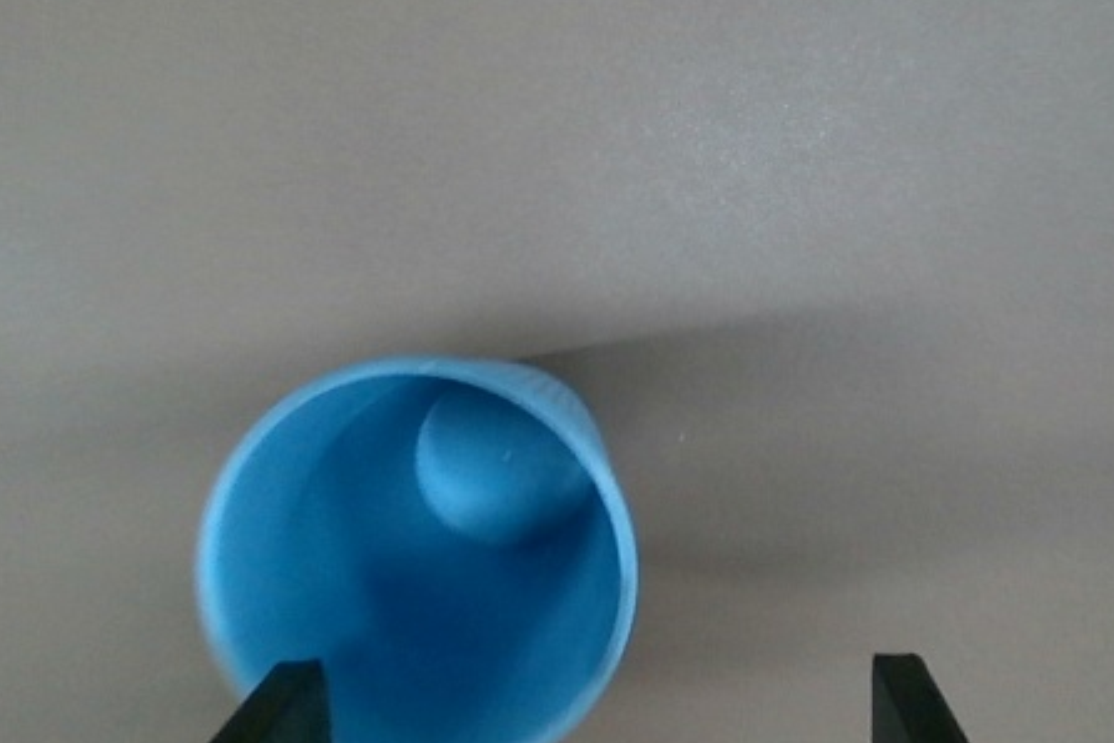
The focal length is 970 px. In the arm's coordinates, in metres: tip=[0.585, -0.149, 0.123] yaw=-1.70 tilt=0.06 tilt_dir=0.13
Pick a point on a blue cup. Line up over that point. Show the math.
Blue cup: at (417, 524)
Where the gripper would land: (614, 599)
Gap right in the picture ≈ -0.061 m
Gap up in the picture ≈ -0.003 m
Picture right, in the arm's axes = (cos(yaw), sin(yaw)) = (cos(-1.70), sin(-1.70)) = (-0.129, -0.992)
Picture up, in the arm's axes = (-sin(yaw), cos(yaw)) = (0.992, -0.129)
Move = gap right × picture right + gap up × picture up = -0.061 × (-0.129, -0.992) + (-0.003) × (0.992, -0.129) = (0.005, 0.061) m
New position = tip + move = (0.585, -0.149) + (0.005, 0.061) = (0.590, -0.088) m
Distance to move = √(0.005² + 0.061²) = 0.061 m
Lined up before the move (within 0.02 m)? 0.061 ≥ 0.02, so no
